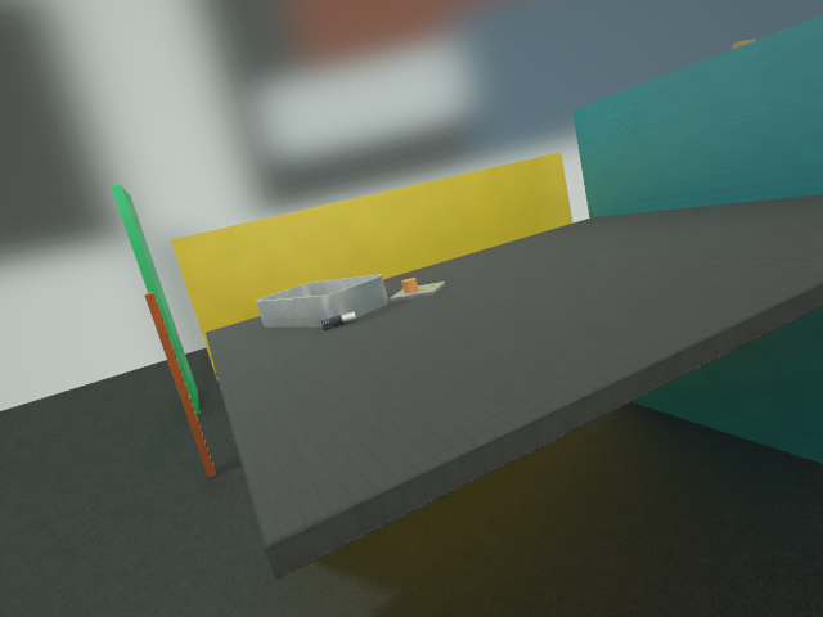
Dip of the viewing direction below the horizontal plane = 12 degrees
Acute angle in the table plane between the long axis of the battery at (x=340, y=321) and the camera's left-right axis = 15 degrees
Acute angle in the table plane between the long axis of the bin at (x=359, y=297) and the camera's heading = 46 degrees
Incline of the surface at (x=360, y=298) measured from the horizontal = 90 degrees
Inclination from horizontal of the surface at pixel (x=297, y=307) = 90 degrees
